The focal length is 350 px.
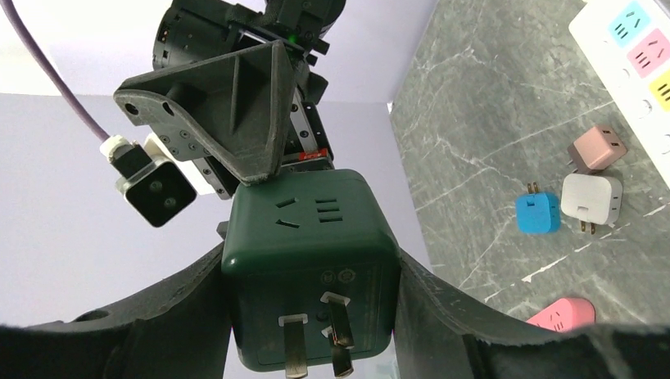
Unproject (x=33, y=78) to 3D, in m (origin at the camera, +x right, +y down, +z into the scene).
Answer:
(-0.721, -0.267, 0.840)

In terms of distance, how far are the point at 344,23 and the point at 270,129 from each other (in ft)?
2.706

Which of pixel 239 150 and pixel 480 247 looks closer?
pixel 239 150

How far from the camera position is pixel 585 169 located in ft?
1.389

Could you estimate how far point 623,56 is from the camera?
36.2cm

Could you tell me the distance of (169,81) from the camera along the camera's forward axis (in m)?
0.185

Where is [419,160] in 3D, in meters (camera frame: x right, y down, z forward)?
(0.214, -0.072, 0.893)

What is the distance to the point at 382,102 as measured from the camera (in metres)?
1.067

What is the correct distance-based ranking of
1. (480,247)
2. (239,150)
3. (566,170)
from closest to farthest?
(239,150) < (566,170) < (480,247)

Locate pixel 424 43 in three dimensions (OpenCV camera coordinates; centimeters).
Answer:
(21.4, -34.8, 84.2)

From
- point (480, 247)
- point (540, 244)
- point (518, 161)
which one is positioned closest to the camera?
point (540, 244)

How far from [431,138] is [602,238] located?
45.3 centimetres

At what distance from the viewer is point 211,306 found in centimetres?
9.4

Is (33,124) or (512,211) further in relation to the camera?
(33,124)

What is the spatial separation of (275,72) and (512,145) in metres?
0.513

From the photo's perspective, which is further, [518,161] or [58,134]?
[58,134]

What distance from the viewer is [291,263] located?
100mm

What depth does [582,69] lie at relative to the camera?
1.447 feet

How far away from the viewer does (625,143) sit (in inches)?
15.41

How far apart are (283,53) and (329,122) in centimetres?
83.8

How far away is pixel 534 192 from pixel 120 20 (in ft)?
2.868

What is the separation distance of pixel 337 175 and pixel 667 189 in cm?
39.9

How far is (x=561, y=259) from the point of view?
1.574 feet
